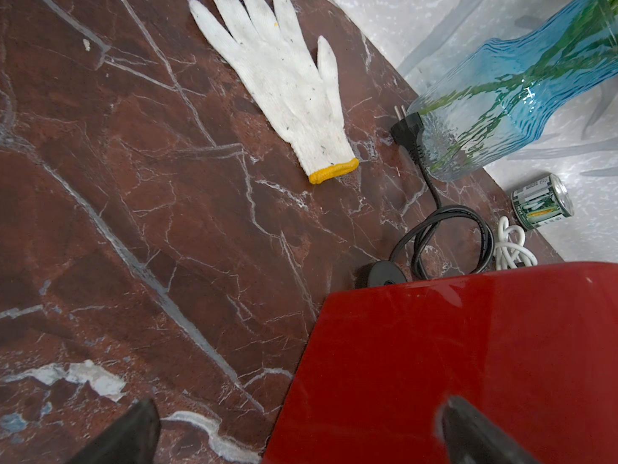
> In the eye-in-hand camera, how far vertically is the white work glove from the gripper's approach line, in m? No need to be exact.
You need 0.09 meters up.
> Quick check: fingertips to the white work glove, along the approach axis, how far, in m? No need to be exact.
0.26 meters.
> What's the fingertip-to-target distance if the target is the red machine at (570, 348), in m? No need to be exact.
0.11 meters in a straight line.
